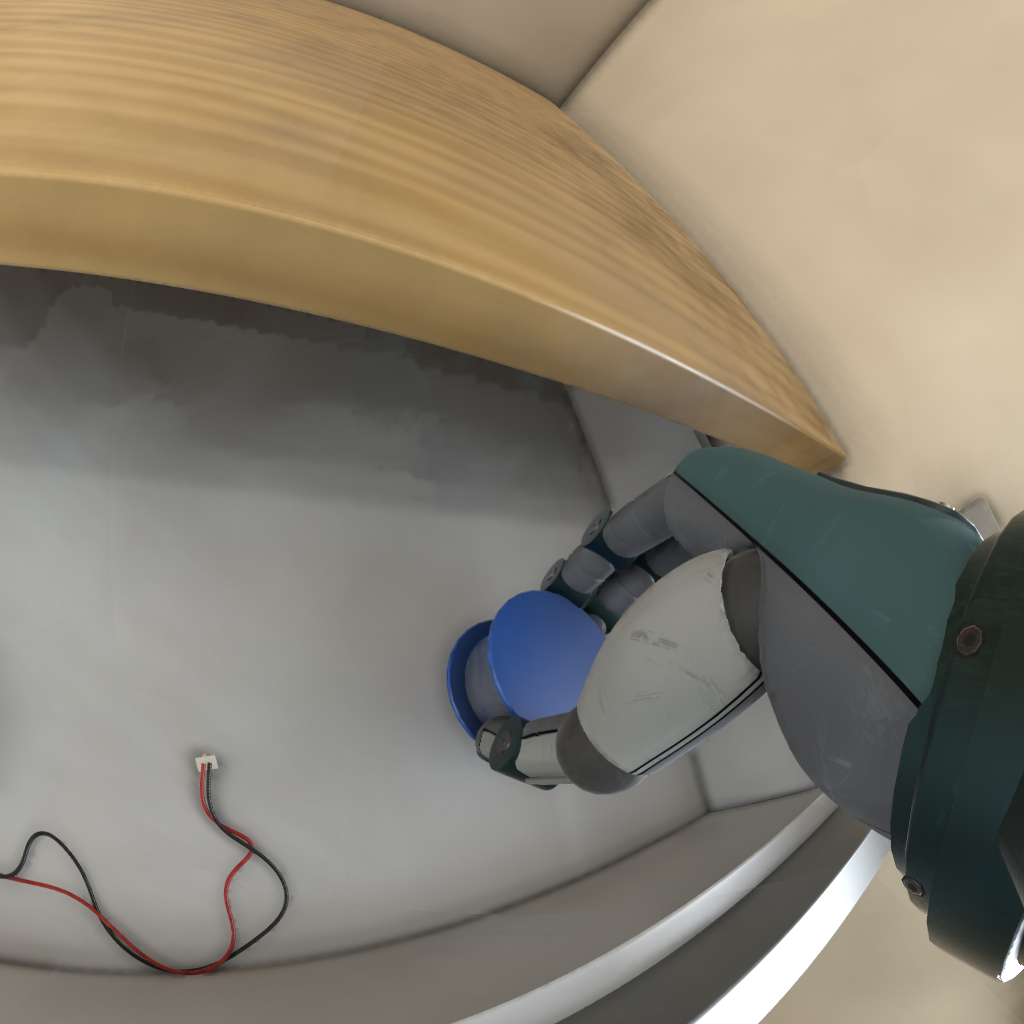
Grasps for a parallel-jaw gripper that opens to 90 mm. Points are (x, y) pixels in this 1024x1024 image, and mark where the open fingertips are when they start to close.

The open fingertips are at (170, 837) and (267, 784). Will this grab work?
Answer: Yes

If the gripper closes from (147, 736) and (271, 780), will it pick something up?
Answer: Yes

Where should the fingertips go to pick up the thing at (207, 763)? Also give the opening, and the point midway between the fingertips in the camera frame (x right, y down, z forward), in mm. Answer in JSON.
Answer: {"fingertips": [[177, 800], [244, 792]], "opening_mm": 23, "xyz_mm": [-95, 90, 125]}

